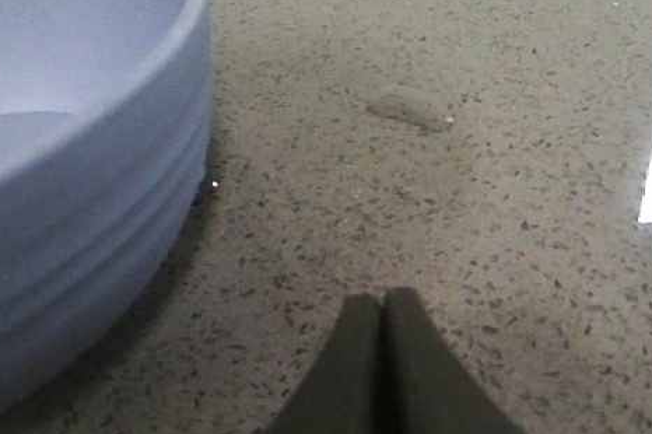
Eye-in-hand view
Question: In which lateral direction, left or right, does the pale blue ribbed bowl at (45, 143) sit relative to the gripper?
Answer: left

